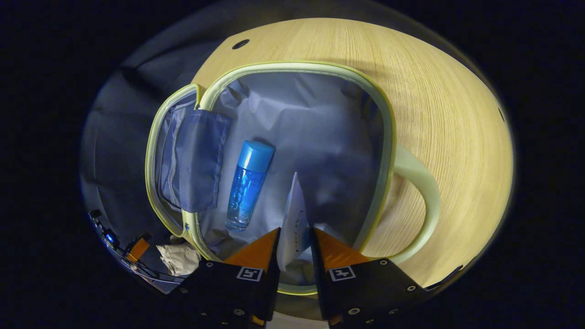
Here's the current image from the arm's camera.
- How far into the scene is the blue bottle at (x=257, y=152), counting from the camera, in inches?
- The estimated depth of the blue bottle at (x=257, y=152) from the camera is 6.8 inches.
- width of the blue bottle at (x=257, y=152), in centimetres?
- The blue bottle at (x=257, y=152) measures 3.8 centimetres across.
